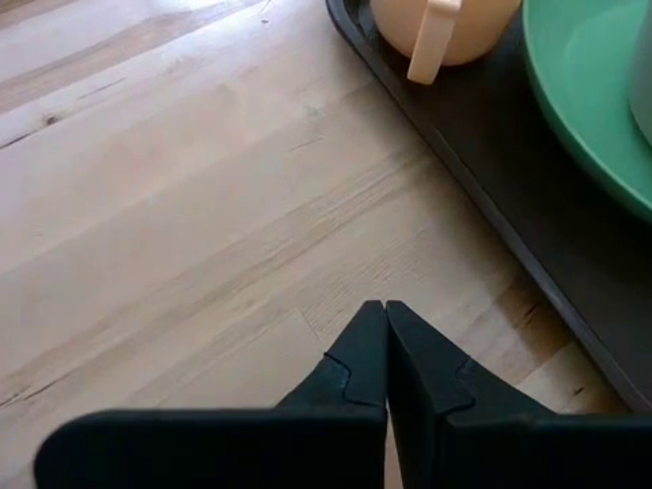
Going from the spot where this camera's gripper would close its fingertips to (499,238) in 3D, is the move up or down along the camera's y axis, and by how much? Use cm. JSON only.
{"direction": "up", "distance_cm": 2.3}

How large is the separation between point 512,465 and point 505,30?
10.63 inches

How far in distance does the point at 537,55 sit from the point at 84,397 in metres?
0.287

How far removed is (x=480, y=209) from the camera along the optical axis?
0.215 m

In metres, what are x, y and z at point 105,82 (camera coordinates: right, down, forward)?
(-0.125, -0.092, 0.256)

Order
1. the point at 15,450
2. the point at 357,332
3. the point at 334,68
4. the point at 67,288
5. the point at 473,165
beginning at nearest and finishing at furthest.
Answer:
the point at 357,332 < the point at 15,450 < the point at 67,288 < the point at 473,165 < the point at 334,68

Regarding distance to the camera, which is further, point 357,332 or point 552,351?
point 552,351

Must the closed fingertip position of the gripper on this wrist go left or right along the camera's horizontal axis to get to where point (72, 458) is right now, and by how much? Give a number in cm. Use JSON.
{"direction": "left", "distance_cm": 3.6}

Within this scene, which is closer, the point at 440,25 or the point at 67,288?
the point at 440,25

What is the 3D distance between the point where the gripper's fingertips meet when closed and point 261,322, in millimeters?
112

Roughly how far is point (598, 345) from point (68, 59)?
1.056ft

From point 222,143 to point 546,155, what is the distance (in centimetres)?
18.3

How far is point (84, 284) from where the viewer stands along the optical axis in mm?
214

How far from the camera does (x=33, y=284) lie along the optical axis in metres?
0.213

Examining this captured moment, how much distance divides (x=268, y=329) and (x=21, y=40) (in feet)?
0.741

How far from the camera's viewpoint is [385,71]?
0.240 m

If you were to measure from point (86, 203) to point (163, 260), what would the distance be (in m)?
0.052

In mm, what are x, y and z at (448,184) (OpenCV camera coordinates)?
(68, -33, 240)

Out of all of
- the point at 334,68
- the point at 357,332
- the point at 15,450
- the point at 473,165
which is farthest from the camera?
the point at 334,68

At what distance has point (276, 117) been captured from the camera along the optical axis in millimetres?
251

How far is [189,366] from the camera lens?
20.2 cm

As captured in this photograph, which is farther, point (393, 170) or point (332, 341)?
point (393, 170)

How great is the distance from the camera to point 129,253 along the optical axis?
0.220m

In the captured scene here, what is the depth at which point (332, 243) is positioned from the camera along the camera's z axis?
0.738 ft

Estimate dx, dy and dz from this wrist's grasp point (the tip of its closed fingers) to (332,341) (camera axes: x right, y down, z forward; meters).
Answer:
(-0.013, 0.026, 0.099)

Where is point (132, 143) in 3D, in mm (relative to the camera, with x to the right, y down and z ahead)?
(-104, -55, 242)

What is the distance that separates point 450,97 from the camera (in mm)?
256
